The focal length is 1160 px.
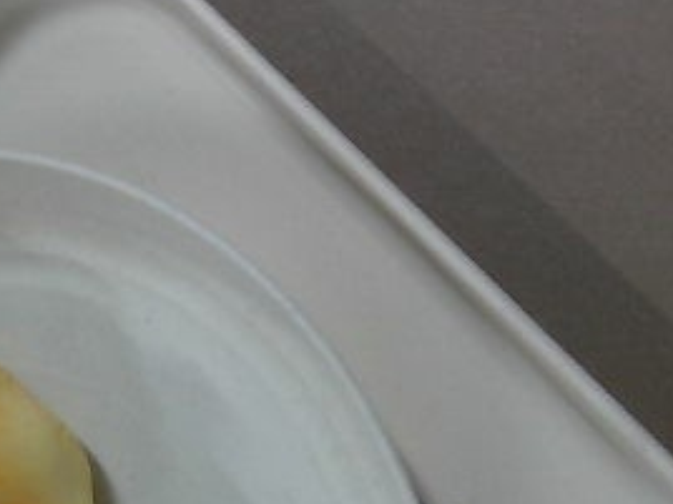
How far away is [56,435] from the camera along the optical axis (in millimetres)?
222

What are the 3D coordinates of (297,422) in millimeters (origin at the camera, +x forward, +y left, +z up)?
(217, 7, -32)

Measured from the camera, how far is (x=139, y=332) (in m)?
0.229

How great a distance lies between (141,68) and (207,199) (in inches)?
1.27

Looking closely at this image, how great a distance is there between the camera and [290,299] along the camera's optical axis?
0.211 m

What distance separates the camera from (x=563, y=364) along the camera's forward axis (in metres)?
0.208

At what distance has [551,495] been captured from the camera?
0.212 m

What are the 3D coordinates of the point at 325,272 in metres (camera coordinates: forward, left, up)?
(0.228, 0.002, -0.004)

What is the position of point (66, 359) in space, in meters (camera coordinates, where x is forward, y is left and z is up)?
(0.234, 0.055, -0.022)

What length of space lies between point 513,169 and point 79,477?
4.02 inches

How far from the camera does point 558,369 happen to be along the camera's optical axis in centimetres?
20.8

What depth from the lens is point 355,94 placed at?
232 millimetres

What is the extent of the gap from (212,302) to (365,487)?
46mm

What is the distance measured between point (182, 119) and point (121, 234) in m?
0.028

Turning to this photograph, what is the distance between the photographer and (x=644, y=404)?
0.213 metres

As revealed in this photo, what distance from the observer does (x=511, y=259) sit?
22.1 cm

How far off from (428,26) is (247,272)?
6.1cm

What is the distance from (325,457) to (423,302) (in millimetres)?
35
